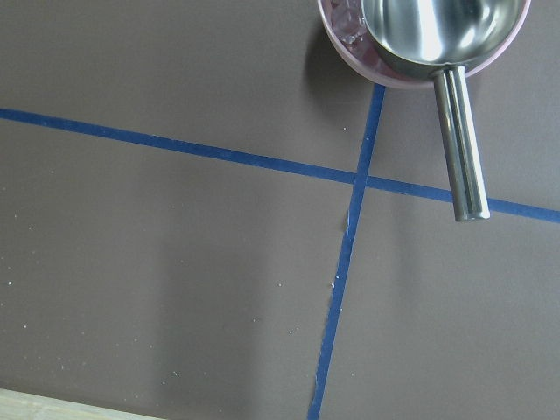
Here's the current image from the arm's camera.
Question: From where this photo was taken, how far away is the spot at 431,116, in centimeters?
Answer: 34.9 centimeters.

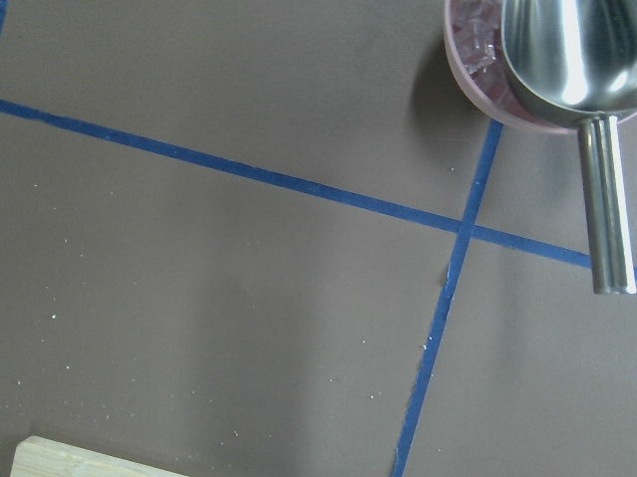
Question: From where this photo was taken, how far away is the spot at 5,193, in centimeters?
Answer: 37.0 centimeters.

